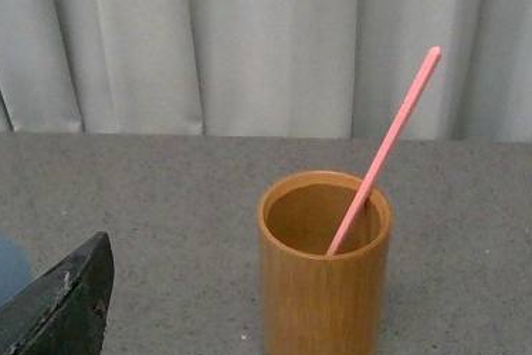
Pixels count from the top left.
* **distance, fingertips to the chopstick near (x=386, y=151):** 255mm.
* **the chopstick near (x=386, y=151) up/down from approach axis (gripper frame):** Down by 122mm.
